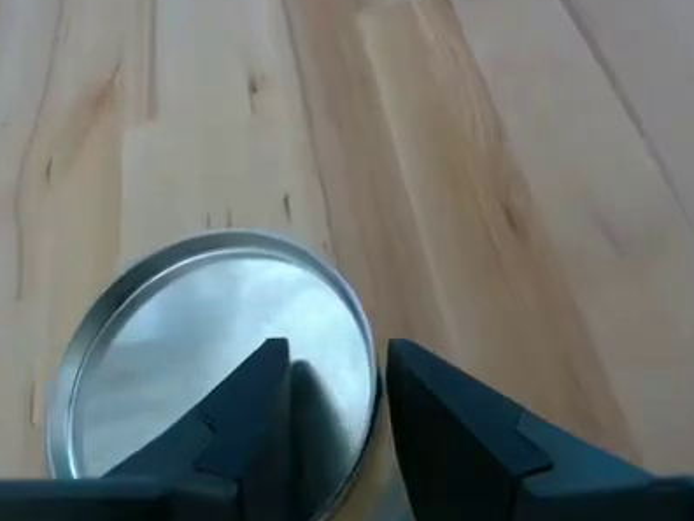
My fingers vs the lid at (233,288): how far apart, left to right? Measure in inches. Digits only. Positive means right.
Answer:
-0.9
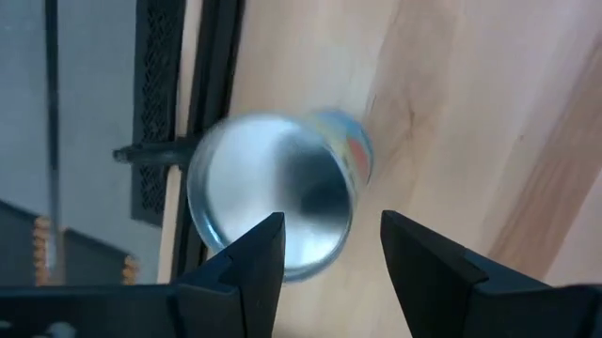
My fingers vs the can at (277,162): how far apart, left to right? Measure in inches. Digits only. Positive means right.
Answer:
-0.8
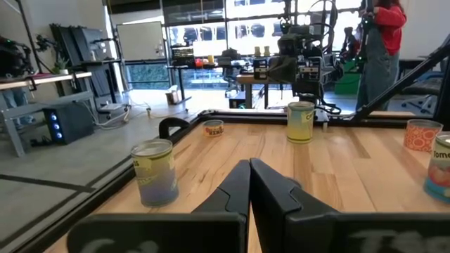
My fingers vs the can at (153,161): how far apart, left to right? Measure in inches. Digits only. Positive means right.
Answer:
-5.0
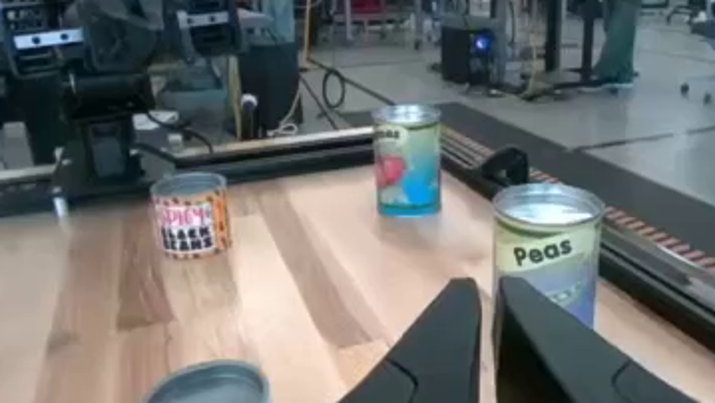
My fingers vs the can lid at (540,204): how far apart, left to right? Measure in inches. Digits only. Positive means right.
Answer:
2.2
